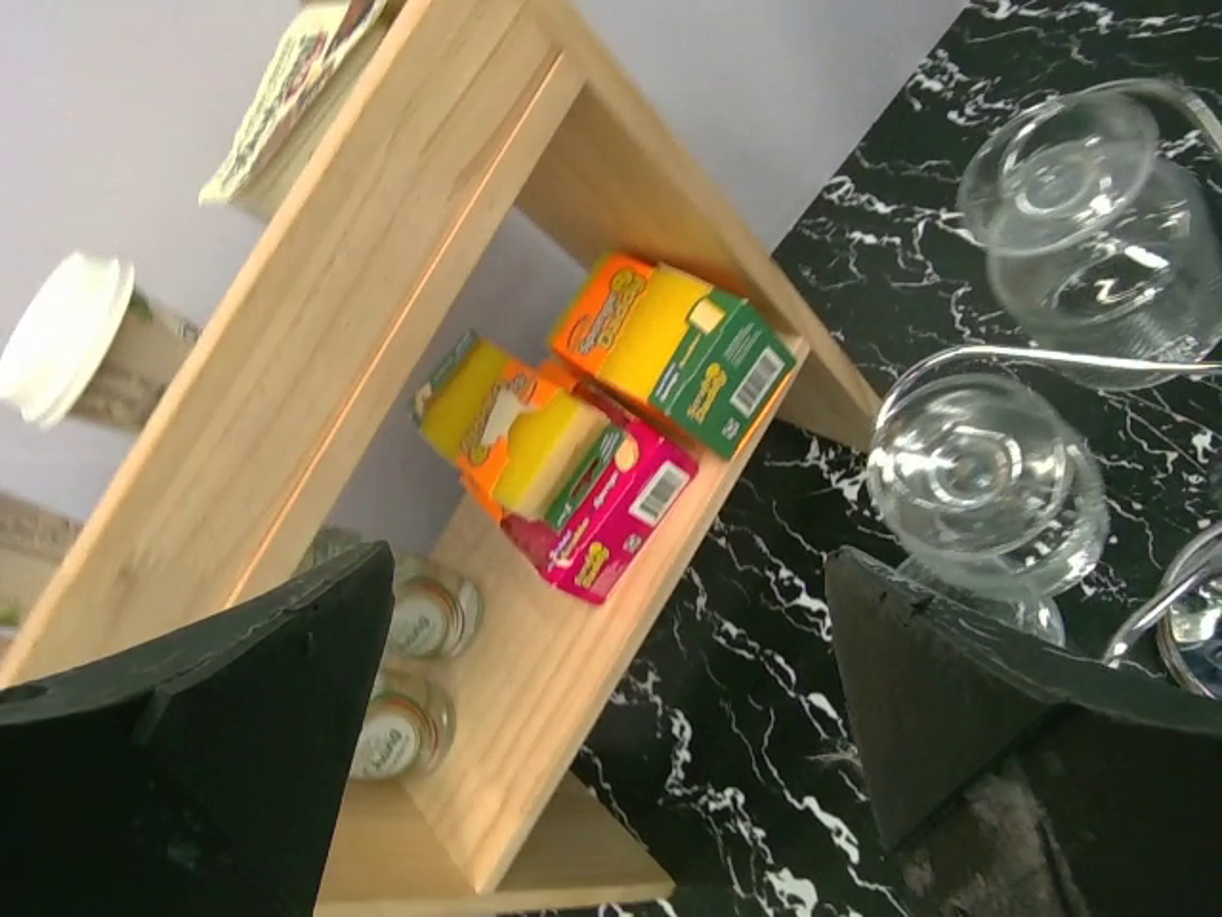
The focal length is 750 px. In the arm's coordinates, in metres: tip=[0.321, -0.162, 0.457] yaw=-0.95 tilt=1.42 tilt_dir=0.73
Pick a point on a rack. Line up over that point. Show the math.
Rack: at (489, 106)
Where the gripper would land: (1032, 785)
Error right in the image ≈ -0.053 m
Error up in the image ≈ 0.189 m
Image right, in the arm's axes = (cos(yaw), sin(yaw)) = (cos(-0.95), sin(-0.95)) = (0.582, -0.813)
Image up, in the arm's axes = (-sin(yaw), cos(yaw)) = (0.813, 0.582)
Move = error right · image right + error up · image up = -0.053 · (0.582, -0.813) + 0.189 · (0.813, 0.582) = (0.123, 0.153) m
Target = tip + move = (0.321, -0.162) + (0.123, 0.153) = (0.444, -0.009) m
Length of the move = √(0.123² + 0.153²) = 0.196 m
Lined up already (within 0.02 m)? 0.196 ≥ 0.02, so no
